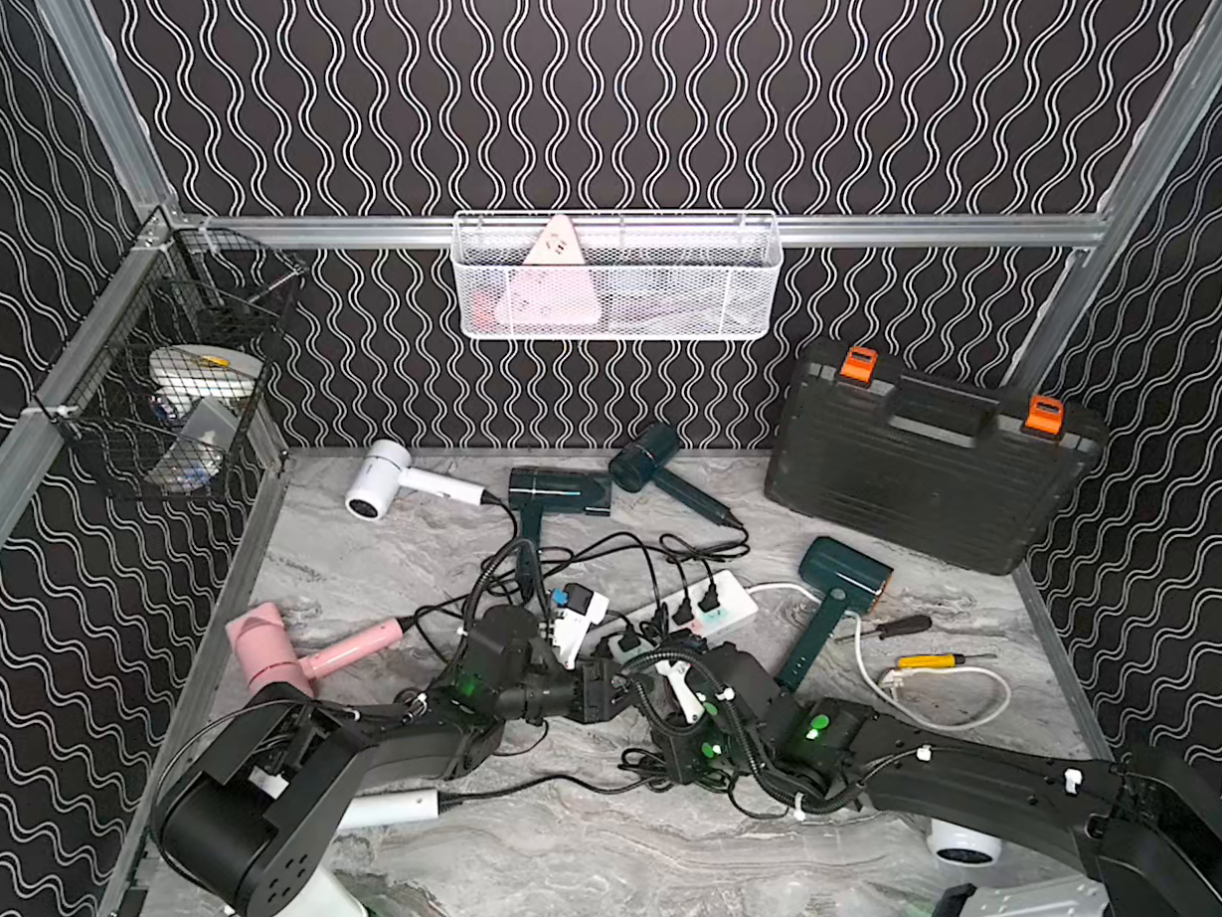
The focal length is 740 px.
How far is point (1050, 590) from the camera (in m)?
1.09
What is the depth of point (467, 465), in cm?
122.2
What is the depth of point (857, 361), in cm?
94.6
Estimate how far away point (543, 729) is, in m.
0.79
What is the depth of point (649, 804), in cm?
87.4
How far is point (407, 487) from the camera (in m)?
1.16
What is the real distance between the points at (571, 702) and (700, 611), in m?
0.29
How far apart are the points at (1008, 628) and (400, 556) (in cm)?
87.2
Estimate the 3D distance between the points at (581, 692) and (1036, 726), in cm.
60.5
